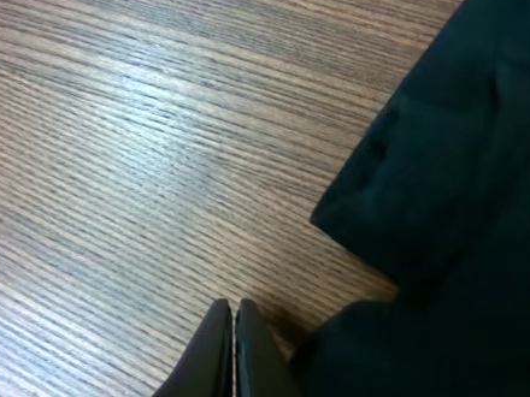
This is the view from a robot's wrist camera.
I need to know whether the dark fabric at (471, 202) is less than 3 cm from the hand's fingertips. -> No.
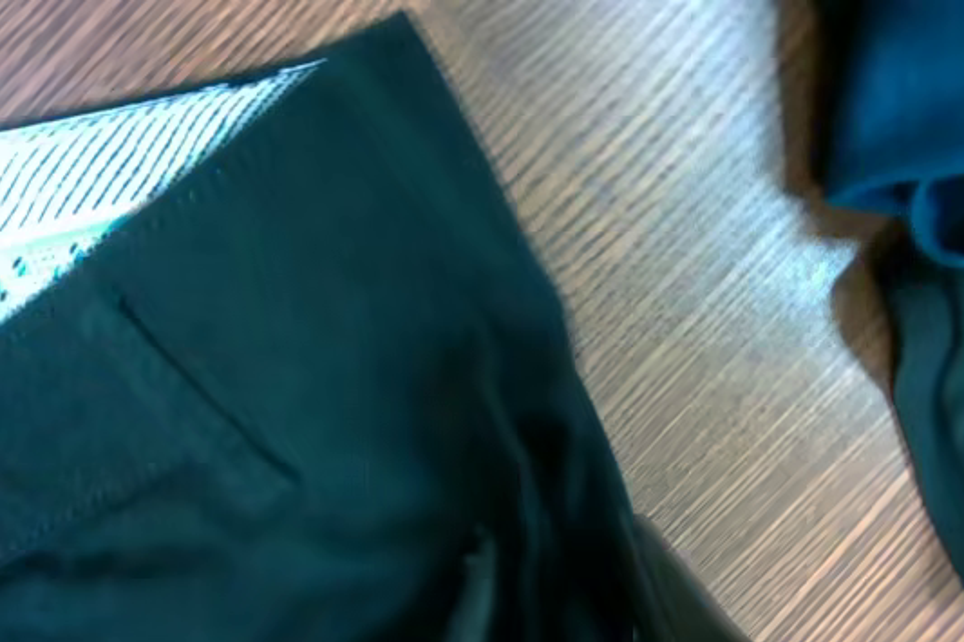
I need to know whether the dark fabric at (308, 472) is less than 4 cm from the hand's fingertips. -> No.
